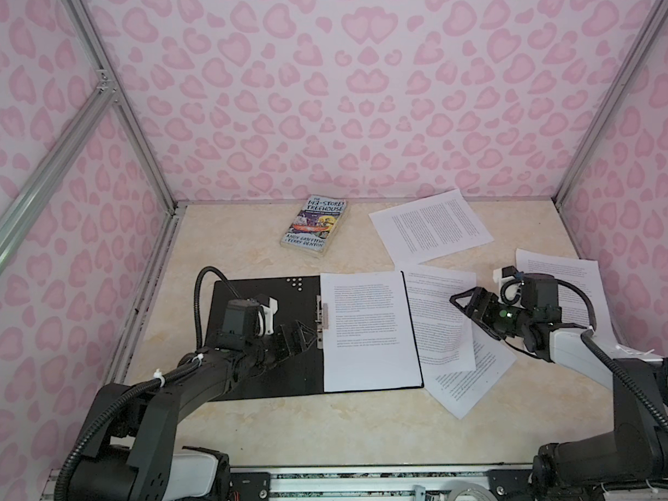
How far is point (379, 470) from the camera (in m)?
0.785
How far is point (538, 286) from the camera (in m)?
0.731
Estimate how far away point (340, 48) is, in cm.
93.0
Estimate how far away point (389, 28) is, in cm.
89.8
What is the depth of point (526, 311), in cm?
78.4
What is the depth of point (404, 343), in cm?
93.8
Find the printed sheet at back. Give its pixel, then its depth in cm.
(439, 224), 118.1 cm
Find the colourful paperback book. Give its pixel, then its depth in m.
(311, 228), 1.133 m
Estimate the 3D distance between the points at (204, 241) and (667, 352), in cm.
115.1
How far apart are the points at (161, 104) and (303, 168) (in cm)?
39.7
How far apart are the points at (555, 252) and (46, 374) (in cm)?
121.5
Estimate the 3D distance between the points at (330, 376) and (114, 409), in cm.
51.6
